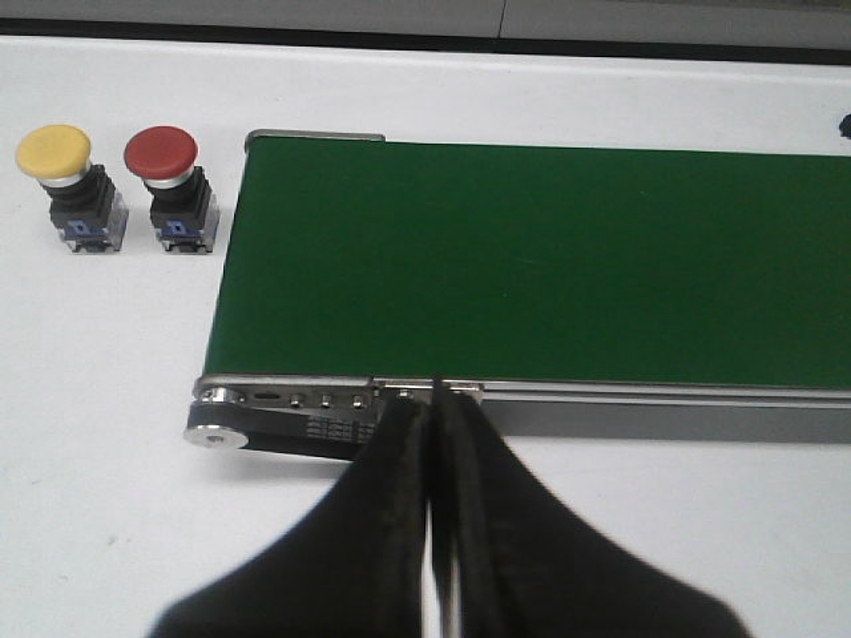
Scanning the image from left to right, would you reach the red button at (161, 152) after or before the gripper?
Before
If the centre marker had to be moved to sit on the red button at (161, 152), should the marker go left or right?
Left
